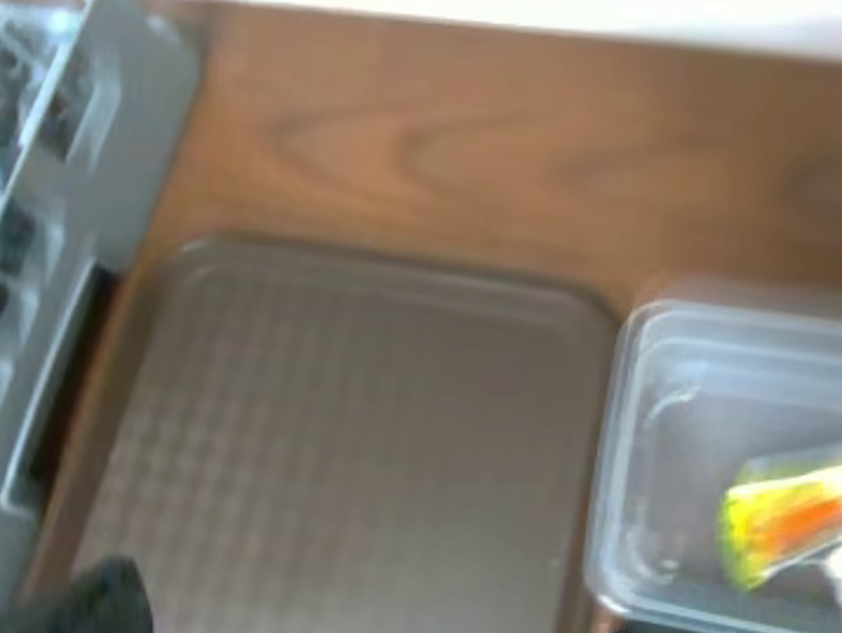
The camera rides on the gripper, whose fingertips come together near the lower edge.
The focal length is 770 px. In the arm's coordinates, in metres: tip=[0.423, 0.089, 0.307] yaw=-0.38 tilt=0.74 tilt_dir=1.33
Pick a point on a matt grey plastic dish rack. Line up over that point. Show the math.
Matt grey plastic dish rack: at (76, 90)
Going straight down, the gripper lands at: (593, 598)
Gap right in the image ≈ -0.279 m
Gap up in the image ≈ 0.267 m
Image right, in the arm's axes = (cos(yaw), sin(yaw)) = (cos(-0.38), sin(-0.38)) = (0.929, -0.371)
Image up, in the arm's axes = (-sin(yaw), cos(yaw)) = (0.371, 0.929)
Move = gap right · image right + gap up · image up = -0.279 · (0.929, -0.371) + 0.267 · (0.371, 0.929) = (-0.160, 0.352) m
Goal = tip + move = (0.423, 0.089) + (-0.160, 0.352) = (0.263, 0.441) m
Length of the move = √((-0.160)² + 0.352²) = 0.387 m
Lined up already (within 0.02 m)? 0.387 ≥ 0.02, so no
